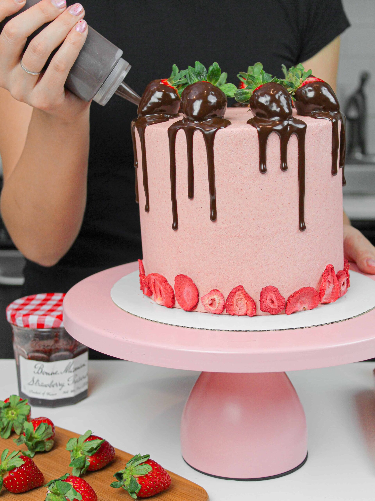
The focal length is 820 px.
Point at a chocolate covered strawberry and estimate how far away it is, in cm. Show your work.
Location: (205, 93)
Opposite edges: (197, 121), (214, 62)
Apparent span = sqrt((214 - 197)^2 + (121 - 62)^2) = 61 px
True span ≈ 5.1 cm
Depth = focal length * true span / apparent span = 820 * 5.1 / 61 = 68.6 cm
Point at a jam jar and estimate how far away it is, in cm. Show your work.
Location: (46, 352)
Opposite edges: (28, 296), (63, 404)
Apparent span = sqrt((63 - 28)^2 + (404 - 296)^2) = 114 px
True span ≈ 11.3 cm
Depth = focal length * true span / apparent span = 820 * 11.3 / 114 = 81.3 cm
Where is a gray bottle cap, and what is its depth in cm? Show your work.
Location: (112, 82)
Opposite edges: (98, 104), (127, 61)
Apparent span = sqrt((127 - 98)^2 + (104 - 61)^2) = 52 px
True span ≈ 4.7 cm
Depth = focal length * true span / apparent span = 820 * 4.7 / 52 = 74.1 cm
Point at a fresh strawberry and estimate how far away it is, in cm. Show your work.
Location: (142, 477)
Opposite edges: (113, 476), (170, 478)
Apparent span = sqrt((170 - 113)^2 + (478 - 476)^2) = 57 px
True span ≈ 4.5 cm
Depth = focal length * true span / apparent span = 820 * 4.5 / 57 = 64.7 cm
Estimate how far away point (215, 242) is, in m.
0.716
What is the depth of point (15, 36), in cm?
69.3
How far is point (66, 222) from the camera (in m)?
0.956
